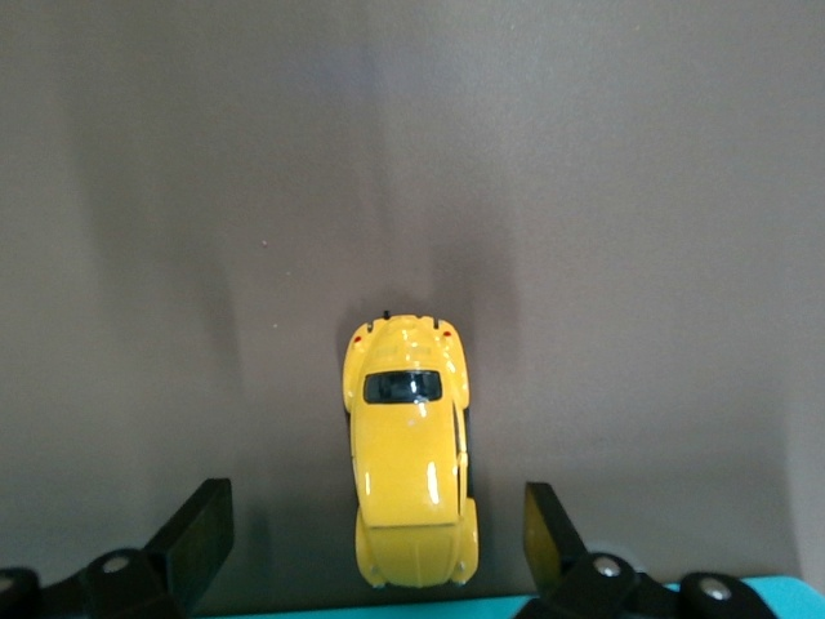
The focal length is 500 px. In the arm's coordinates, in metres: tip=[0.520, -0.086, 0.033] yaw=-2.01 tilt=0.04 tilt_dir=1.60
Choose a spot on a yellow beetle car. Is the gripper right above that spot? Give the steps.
Yellow beetle car: at (405, 366)
Going straight down, the gripper lands at: (384, 482)
Gap right in the image ≈ 0.007 m
Gap up in the image ≈ 0.039 m
Image right, in the arm's axes = (cos(yaw), sin(yaw)) = (cos(-2.01), sin(-2.01)) = (-0.425, -0.905)
Image up, in the arm's axes = (-sin(yaw), cos(yaw)) = (0.905, -0.425)
Move = gap right * image right + gap up * image up = 0.007 * (-0.425, -0.905) + 0.039 * (0.905, -0.425) = (0.032, -0.023) m
Target = tip + move = (0.520, -0.086) + (0.032, -0.023) = (0.552, -0.109) m
Distance to move = sqrt(0.032^2 + (-0.023)^2) = 0.039 m
Lined up (within 0.02 m)? 0.039 >= 0.02, so no
